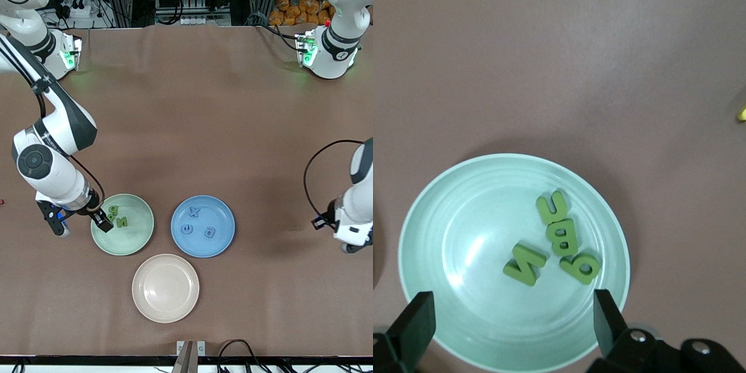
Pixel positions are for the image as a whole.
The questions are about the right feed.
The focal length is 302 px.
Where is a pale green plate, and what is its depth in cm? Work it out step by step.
Position in the image: (433, 233)
Edges: (398, 263), (629, 263)
Size in pixels = 629 - 398 = 231 px
Actual size: about 19.8 cm
Depth = focal length * actual size / size in pixels = 302 * 19.8 / 231 = 25.9 cm
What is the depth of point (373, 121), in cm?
27.3
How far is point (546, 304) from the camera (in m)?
0.279
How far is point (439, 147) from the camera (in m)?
0.271
